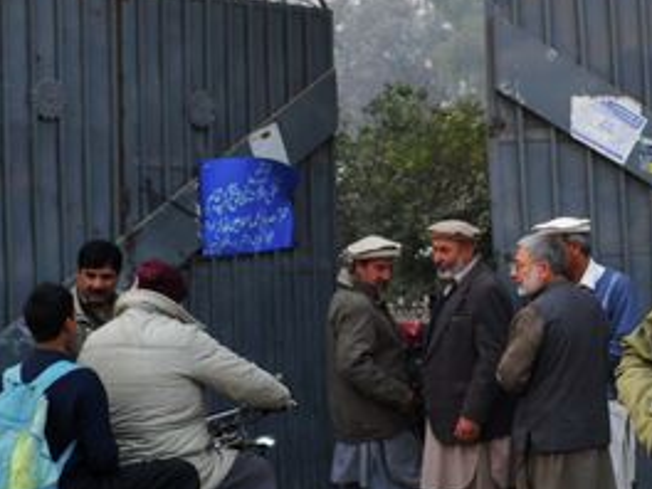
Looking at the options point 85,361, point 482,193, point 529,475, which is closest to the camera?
point 85,361

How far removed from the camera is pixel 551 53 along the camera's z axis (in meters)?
6.53

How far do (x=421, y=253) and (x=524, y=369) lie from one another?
736cm

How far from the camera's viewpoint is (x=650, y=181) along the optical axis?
21.4ft

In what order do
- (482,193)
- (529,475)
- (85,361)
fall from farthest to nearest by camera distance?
1. (482,193)
2. (529,475)
3. (85,361)

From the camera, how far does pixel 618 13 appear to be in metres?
6.60

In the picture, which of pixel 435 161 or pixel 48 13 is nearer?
pixel 48 13

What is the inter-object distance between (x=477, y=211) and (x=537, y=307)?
666 cm

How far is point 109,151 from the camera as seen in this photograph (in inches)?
265

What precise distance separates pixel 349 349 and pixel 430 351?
0.39 m

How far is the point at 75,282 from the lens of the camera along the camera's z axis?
249 inches

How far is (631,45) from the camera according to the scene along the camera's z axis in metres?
6.60

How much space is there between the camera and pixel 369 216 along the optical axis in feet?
43.5

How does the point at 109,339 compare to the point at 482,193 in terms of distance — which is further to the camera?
the point at 482,193

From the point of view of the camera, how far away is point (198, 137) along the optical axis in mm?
7103

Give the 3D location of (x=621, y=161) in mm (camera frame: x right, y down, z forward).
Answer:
(1329, -372, 6517)

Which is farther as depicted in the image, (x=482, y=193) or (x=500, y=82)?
(x=482, y=193)

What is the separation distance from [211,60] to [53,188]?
44.4 inches

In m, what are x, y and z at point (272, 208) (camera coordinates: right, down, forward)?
(-0.26, -0.18, 7.37)

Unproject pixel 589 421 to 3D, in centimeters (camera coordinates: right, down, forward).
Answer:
(102, 69, 567)

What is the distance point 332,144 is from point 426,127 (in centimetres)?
520

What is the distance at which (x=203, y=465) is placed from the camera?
507cm

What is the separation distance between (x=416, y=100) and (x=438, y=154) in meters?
1.08
